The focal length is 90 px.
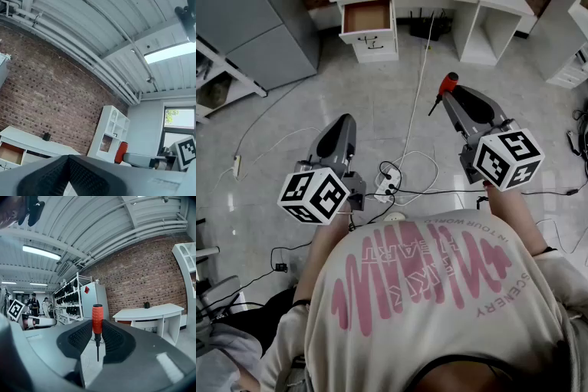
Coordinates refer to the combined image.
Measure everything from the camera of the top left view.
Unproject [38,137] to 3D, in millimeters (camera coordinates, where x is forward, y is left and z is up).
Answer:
(1206, 963, -655)

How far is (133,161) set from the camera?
20.7 centimetres

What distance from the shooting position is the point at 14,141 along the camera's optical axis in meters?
0.596

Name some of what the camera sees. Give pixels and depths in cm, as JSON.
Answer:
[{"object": "brick wall", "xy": [50, 91], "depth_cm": 151.8}]

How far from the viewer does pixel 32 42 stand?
4.493ft

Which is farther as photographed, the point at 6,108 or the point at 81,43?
the point at 81,43

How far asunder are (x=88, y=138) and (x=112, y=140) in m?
0.817

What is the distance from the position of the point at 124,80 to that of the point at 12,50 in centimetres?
282.2

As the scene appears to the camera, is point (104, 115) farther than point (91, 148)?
Yes

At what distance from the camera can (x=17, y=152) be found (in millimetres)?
683

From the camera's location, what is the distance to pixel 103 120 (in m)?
2.144

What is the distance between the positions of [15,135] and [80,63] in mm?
1955

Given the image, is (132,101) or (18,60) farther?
(132,101)

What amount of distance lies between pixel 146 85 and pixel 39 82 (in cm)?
277.5

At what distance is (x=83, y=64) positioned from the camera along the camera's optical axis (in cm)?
215.6

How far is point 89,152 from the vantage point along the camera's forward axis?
187.7 centimetres

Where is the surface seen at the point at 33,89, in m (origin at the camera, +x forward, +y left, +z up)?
(1.300, 1.072, 0.185)

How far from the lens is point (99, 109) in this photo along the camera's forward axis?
7.644 feet
